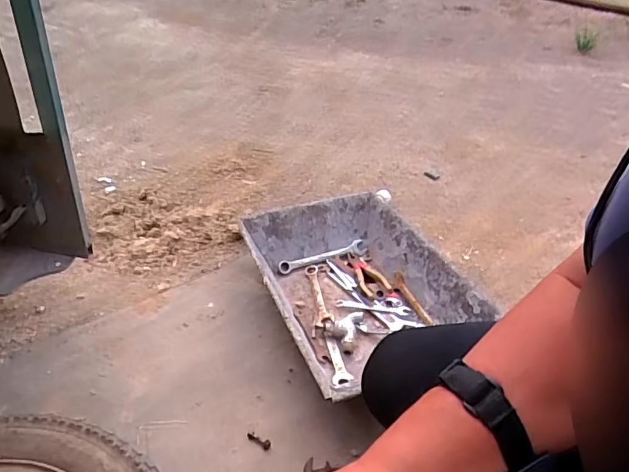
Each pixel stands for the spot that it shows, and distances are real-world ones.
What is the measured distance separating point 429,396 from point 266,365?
19.40 inches

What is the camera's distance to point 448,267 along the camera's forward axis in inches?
32.56

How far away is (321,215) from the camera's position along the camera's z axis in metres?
1.002

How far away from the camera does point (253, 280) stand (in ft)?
3.219

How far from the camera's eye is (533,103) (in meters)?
1.678

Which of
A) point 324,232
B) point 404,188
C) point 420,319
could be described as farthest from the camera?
point 404,188

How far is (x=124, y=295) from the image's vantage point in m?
0.939

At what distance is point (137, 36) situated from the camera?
2.535 metres

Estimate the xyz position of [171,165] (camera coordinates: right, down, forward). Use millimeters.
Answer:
(-402, -198, 1356)

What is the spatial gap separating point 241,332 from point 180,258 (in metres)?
0.269

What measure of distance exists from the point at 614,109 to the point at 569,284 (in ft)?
4.961

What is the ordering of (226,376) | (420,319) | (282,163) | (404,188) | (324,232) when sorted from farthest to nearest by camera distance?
(282,163) > (404,188) > (324,232) > (420,319) > (226,376)

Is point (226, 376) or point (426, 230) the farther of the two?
point (426, 230)

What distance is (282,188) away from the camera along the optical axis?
1.266 m

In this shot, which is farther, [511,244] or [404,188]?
[404,188]

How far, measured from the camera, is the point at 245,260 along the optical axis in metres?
1.034

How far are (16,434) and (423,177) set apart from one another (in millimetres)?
1025

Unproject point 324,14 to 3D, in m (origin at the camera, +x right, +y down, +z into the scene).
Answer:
(0.043, -0.935, 2.041)

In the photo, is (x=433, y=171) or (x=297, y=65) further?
(x=297, y=65)

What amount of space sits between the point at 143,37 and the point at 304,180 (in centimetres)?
176.5

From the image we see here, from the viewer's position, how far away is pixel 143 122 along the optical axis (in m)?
1.565

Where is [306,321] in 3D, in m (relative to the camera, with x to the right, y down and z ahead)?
(-0.014, 0.155, 0.880)

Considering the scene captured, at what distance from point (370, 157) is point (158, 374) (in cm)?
85.0
